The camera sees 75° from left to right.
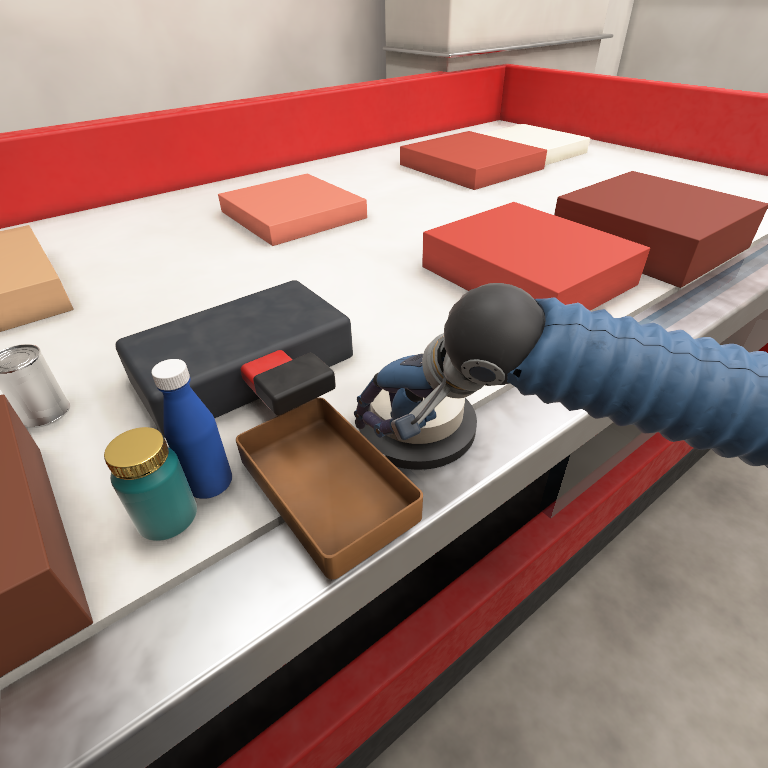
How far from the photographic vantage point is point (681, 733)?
120.9 centimetres

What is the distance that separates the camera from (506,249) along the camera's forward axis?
96.0cm

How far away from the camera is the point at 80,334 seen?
904mm

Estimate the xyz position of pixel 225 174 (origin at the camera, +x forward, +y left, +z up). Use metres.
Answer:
(1.598, 0.506, 0.669)

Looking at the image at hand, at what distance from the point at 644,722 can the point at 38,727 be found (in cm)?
134.0

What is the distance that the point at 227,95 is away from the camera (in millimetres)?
1972

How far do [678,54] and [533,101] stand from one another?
176.0 centimetres

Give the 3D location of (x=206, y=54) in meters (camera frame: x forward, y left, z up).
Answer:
(1.861, 0.660, 1.226)

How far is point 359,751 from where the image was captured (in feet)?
3.480

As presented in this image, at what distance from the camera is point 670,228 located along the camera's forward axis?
0.973 m

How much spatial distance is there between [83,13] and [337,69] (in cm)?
97.8

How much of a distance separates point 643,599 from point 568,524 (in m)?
0.485

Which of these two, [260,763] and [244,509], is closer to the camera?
[244,509]

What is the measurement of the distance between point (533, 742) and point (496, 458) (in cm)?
95.1

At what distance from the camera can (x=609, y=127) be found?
183.7 centimetres

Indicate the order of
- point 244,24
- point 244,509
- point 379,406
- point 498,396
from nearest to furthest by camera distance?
point 244,509 < point 379,406 < point 498,396 < point 244,24

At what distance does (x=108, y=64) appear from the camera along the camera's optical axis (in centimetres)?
170.1

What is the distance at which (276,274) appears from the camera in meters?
1.075

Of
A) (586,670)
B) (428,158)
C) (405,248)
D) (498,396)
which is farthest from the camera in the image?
(428,158)

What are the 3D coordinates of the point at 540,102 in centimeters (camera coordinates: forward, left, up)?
(201.4, -63.0, 113.3)

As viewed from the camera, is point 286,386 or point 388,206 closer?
point 286,386

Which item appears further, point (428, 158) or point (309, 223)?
point (428, 158)

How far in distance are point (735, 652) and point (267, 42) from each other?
2575 mm
